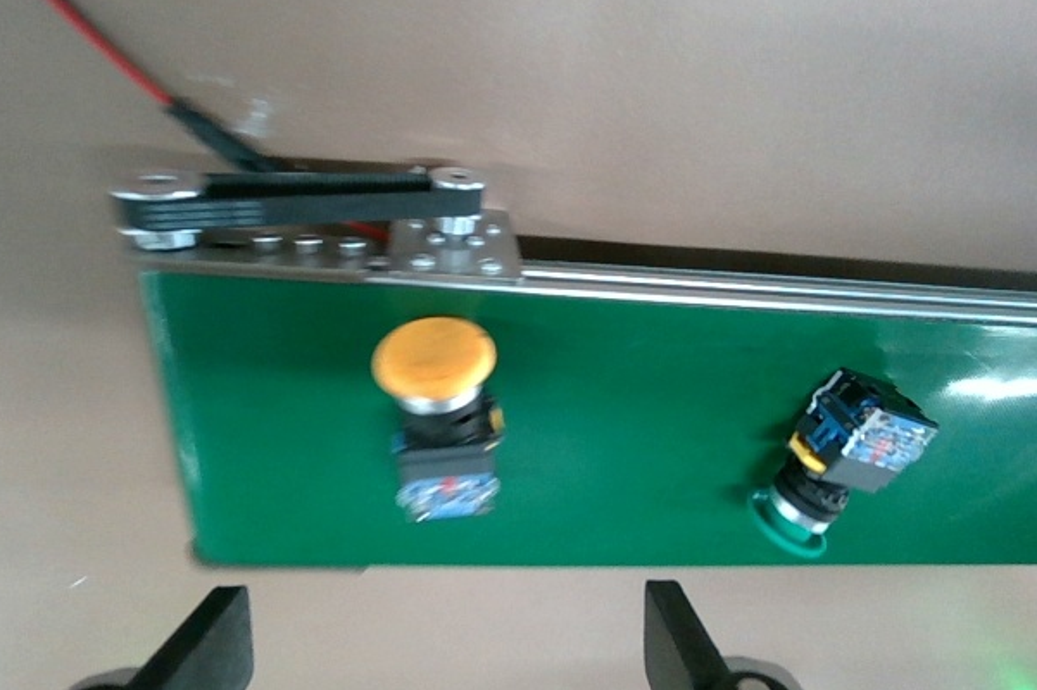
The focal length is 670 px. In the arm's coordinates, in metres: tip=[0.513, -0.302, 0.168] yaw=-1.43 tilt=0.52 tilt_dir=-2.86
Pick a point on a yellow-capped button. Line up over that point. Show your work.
Yellow-capped button: at (440, 418)
Going straight down, the gripper lands at: (442, 389)
Error right in the picture ≈ -0.001 m
Error up in the picture ≈ -0.017 m
Picture right, in the arm's axes = (cos(yaw), sin(yaw)) = (cos(-1.43), sin(-1.43)) = (0.140, -0.990)
Picture up, in the arm's axes = (-sin(yaw), cos(yaw)) = (0.990, 0.140)
Move = error right · picture right + error up · picture up = -0.001 · (0.140, -0.990) + (-0.017) · (0.990, 0.140) = (-0.017, -0.001) m
New position = tip + move = (0.513, -0.302) + (-0.017, -0.001) = (0.496, -0.303) m
Distance to move = √((-0.017)² + (-0.001)²) = 0.017 m
Lined up before moving (within 0.02 m)? 0.017 < 0.02, so yes
